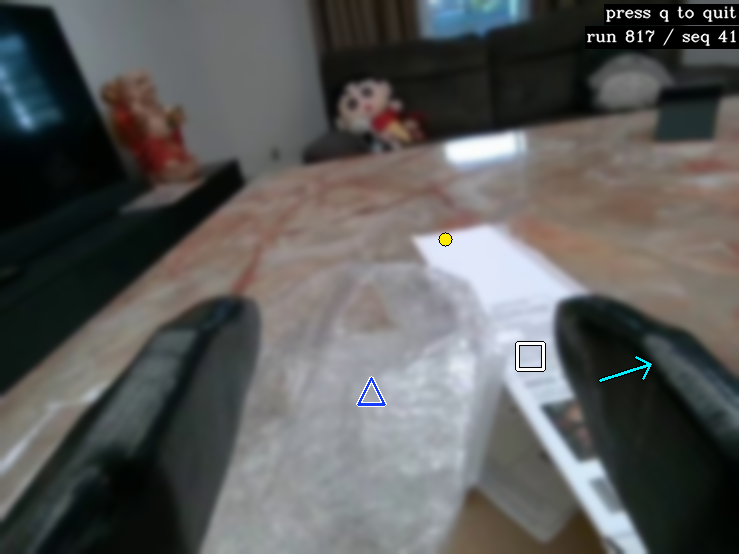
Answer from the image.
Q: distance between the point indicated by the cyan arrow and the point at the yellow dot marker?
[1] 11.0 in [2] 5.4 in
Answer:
1
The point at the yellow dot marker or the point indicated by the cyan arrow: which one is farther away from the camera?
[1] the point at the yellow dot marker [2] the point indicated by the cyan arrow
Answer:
1
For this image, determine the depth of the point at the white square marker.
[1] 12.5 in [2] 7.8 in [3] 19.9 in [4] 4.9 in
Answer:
2
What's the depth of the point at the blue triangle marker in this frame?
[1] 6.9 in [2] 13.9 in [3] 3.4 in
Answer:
1
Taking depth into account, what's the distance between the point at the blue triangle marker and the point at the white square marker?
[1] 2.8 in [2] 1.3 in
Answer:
1
